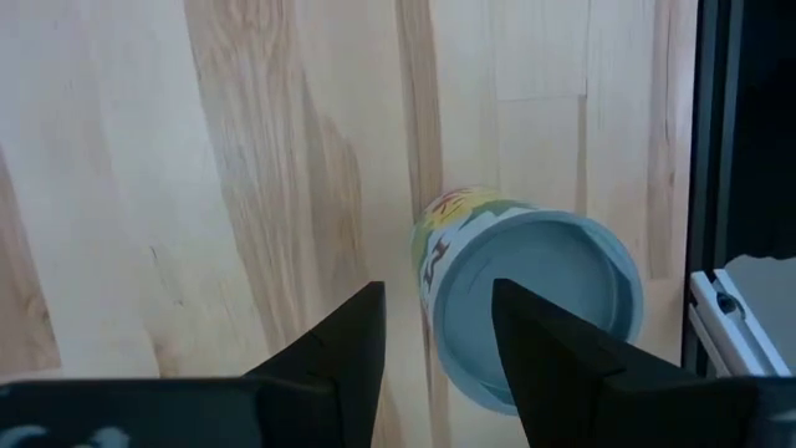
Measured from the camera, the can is 11.8 centimetres away.
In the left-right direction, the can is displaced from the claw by 1.5 centimetres to the right.
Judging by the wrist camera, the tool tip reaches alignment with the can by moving up.
